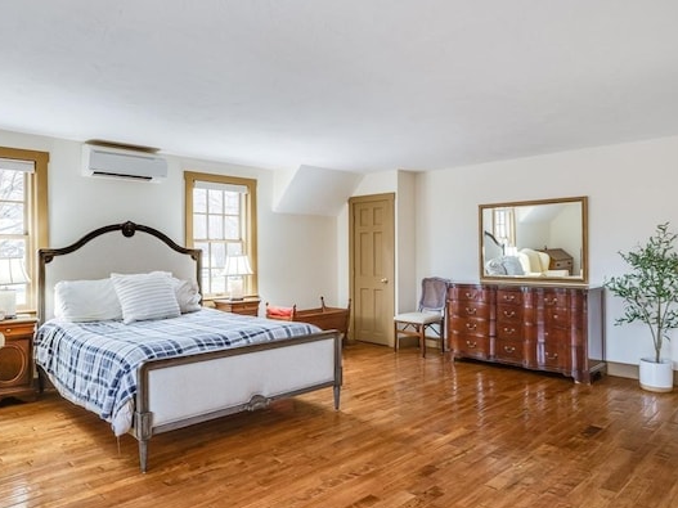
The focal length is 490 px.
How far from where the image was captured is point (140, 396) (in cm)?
273

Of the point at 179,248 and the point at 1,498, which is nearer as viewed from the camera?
the point at 1,498

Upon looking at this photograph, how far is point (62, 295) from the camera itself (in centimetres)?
404

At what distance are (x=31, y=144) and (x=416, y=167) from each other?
4.21 metres

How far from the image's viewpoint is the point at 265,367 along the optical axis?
3417mm

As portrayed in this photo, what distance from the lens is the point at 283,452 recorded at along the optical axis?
3026 mm

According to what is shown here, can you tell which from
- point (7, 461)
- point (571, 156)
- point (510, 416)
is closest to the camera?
point (7, 461)

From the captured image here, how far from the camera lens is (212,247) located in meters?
5.72

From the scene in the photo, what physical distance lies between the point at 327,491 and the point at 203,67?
2.42 metres

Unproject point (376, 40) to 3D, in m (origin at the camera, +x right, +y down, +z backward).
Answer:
(0.18, -1.07, -2.46)

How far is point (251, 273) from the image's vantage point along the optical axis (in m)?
5.63

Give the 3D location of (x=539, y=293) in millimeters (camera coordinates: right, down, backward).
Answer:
(1993, 398, -5006)

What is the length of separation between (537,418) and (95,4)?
3.77m

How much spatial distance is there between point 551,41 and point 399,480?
7.93 feet

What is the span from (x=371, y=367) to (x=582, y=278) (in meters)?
2.36

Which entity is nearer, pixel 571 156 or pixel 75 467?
pixel 75 467

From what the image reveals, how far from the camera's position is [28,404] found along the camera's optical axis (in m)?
3.90

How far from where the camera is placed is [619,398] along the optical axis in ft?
14.0

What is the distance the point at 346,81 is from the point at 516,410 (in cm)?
277

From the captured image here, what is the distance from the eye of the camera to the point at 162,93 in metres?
3.21

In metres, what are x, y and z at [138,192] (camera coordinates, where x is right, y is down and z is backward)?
(-2.10, -0.64, -4.99)

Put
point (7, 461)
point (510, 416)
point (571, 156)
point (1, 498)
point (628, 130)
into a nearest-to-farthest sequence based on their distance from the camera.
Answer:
point (1, 498) < point (7, 461) < point (510, 416) < point (628, 130) < point (571, 156)

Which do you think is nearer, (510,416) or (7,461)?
(7,461)
